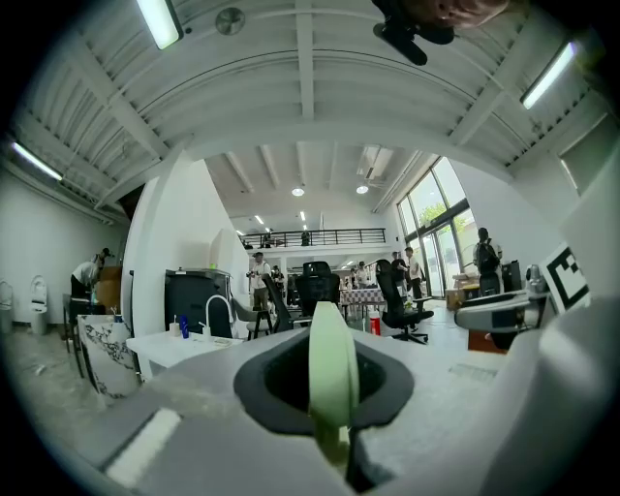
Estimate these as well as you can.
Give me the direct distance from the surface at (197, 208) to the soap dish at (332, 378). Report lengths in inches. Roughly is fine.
Around 131 in.
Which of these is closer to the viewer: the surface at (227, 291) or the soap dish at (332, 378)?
The soap dish at (332, 378), I think.
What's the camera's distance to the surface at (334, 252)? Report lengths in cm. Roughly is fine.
It's about 636 cm away.
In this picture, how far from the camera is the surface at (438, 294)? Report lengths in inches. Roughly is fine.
Maybe 153 in.
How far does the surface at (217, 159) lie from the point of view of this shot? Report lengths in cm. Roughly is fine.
Approximately 440 cm.
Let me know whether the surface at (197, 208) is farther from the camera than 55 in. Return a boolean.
true
